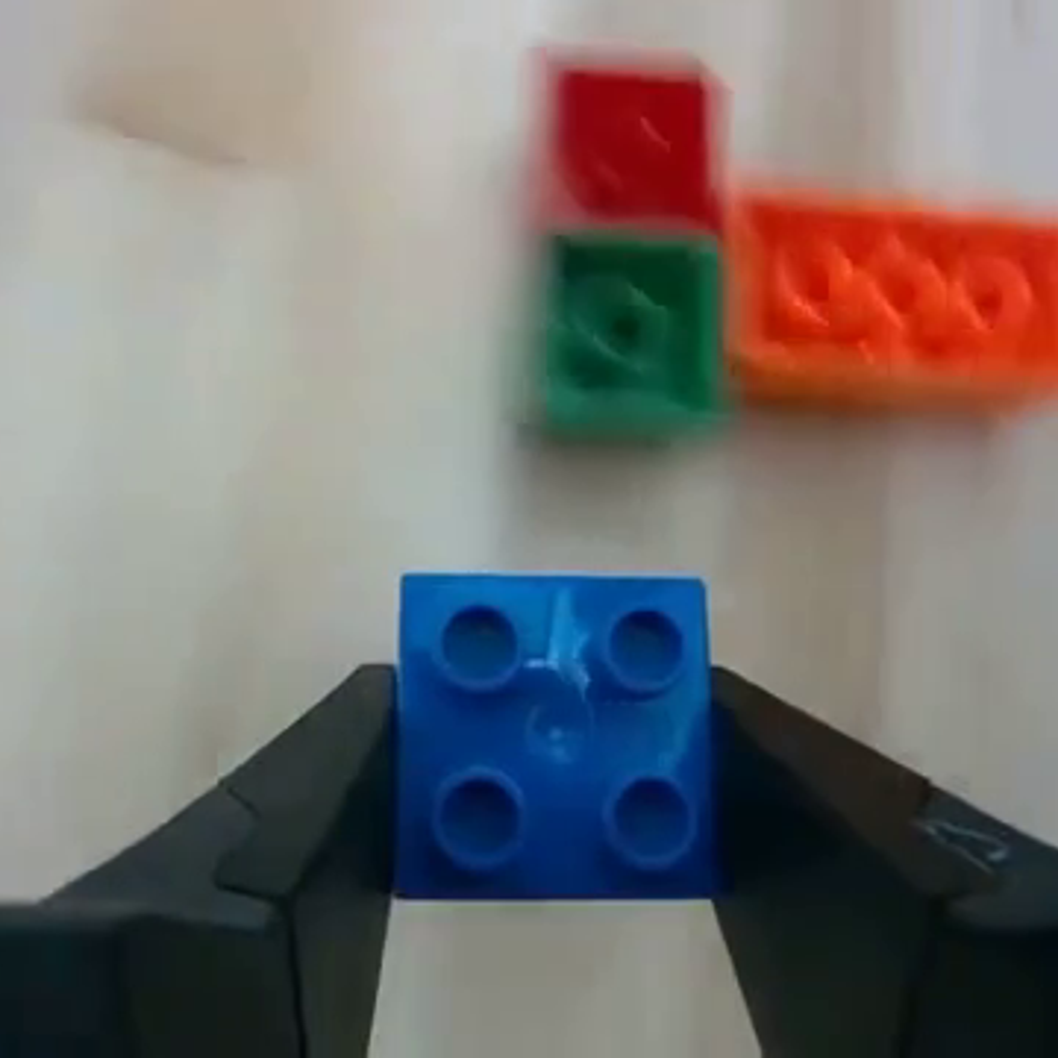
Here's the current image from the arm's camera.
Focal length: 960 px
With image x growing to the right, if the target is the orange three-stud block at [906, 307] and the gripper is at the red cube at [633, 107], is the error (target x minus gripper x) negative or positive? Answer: Positive.
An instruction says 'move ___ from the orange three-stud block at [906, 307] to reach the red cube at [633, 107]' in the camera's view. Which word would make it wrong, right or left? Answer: Right.
